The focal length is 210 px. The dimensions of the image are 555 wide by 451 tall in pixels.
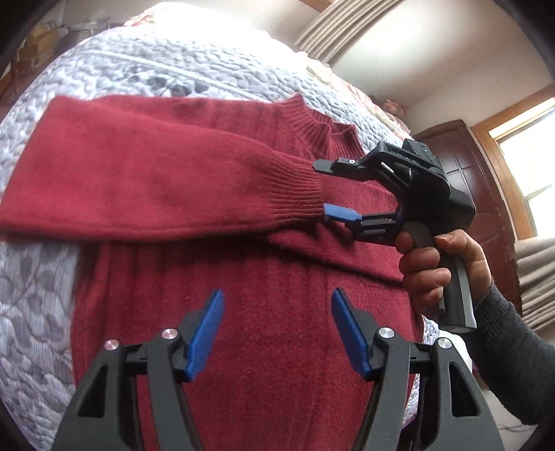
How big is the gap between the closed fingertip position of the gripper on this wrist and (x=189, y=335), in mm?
65

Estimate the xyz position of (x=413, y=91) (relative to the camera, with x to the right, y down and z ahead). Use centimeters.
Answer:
(130.0, -138.0, 135.4)

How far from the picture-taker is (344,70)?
52.14 inches

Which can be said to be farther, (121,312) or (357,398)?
(357,398)

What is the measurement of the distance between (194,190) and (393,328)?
1.030ft

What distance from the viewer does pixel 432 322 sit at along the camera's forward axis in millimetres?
364

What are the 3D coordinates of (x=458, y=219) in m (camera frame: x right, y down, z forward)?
(0.181, -0.016, 0.155)

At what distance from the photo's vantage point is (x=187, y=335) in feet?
0.25

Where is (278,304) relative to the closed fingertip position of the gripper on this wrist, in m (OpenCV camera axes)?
(0.001, 0.029, 0.060)

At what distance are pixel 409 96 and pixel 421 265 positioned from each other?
2.20 meters

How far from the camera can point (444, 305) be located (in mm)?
138

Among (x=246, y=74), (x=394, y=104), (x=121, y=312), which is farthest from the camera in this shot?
(x=394, y=104)

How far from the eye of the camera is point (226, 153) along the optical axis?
0.647 feet

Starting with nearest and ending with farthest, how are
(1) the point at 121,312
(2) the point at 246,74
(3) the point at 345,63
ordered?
(1) the point at 121,312 < (2) the point at 246,74 < (3) the point at 345,63

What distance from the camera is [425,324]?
0.34 meters

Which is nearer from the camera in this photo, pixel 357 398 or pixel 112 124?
pixel 112 124

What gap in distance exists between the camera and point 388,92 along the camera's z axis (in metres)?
1.45

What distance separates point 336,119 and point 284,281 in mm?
288

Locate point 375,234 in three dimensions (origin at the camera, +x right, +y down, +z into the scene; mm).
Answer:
(116, -2, 233)

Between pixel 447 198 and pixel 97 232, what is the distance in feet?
0.95

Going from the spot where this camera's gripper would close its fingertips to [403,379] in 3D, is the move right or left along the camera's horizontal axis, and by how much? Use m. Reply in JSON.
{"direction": "right", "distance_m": 0.042}

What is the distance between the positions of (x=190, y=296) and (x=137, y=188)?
9.7 centimetres

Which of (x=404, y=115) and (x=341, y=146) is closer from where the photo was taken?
(x=341, y=146)

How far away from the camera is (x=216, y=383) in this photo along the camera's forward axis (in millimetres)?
139

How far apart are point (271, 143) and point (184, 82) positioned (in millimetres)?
152

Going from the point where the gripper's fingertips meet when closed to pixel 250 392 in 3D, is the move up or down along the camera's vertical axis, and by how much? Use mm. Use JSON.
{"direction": "down", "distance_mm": 102}

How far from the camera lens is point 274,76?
279 millimetres
